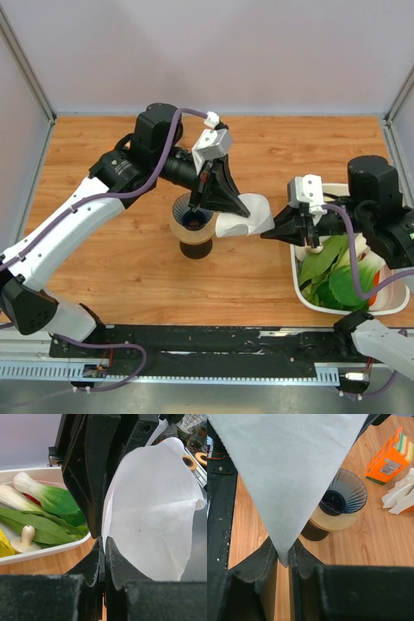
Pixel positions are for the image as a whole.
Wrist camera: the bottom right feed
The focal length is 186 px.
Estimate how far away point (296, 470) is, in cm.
9.5
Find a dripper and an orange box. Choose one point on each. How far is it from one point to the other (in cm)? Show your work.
Dripper: at (346, 491), depth ~ 37.8 cm
Orange box: at (389, 455), depth ~ 50.3 cm
Offset across the image ~ 20.0 cm
Depth offset = 50.3 - 37.8 = 12.5 cm
Total distance = sqrt(offset across the image**2 + depth offset**2) = sqrt(20.0**2 + 12.5**2) = 23.6 cm
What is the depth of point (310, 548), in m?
0.490
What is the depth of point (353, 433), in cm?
9.8
